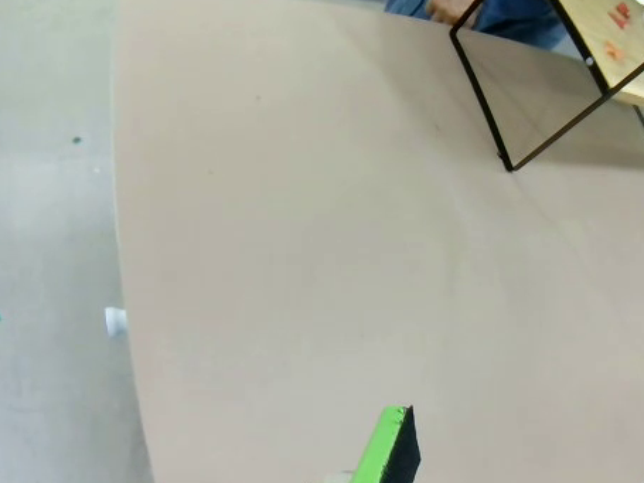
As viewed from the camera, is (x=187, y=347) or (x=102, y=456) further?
(x=102, y=456)

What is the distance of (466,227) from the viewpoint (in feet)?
1.769

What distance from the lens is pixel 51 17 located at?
4.255ft

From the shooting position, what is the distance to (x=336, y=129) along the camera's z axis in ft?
1.724

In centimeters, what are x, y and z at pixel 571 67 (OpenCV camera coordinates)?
(42.6, -31.2, 78.4)

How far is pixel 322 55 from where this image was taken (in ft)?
1.845

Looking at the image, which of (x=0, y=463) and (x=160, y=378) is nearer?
(x=160, y=378)

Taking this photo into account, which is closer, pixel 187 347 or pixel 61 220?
pixel 187 347

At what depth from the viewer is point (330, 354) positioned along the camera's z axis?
419mm

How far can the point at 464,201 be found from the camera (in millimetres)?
553

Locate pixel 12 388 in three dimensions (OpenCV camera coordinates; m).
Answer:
(-0.642, 0.285, 0.888)

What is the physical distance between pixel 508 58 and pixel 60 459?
3.582ft

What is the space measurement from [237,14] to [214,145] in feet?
0.613

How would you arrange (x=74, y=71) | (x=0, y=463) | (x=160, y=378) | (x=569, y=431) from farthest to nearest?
(x=74, y=71), (x=0, y=463), (x=569, y=431), (x=160, y=378)

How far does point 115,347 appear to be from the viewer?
3.370 ft

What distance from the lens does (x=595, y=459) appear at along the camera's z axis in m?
0.473

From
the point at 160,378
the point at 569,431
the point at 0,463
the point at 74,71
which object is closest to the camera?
the point at 160,378

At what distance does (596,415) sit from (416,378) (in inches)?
9.67

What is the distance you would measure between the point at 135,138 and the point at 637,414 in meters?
0.637

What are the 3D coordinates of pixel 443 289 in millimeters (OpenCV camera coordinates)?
(120, 47, 493)

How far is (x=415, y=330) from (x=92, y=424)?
794 millimetres

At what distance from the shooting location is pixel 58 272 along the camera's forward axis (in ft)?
3.408

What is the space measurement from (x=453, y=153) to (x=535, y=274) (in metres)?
0.169
